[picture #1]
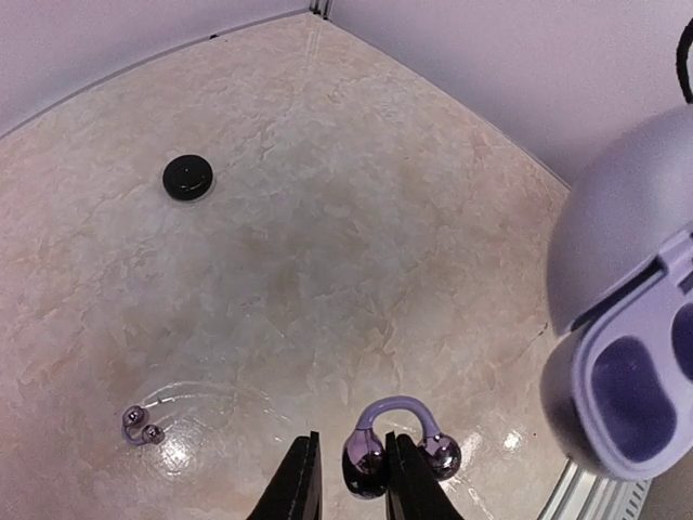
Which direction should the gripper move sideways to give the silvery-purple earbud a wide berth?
Right.
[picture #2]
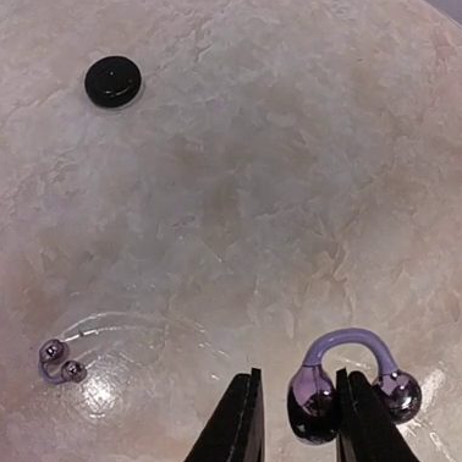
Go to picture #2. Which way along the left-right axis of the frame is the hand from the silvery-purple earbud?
Right.
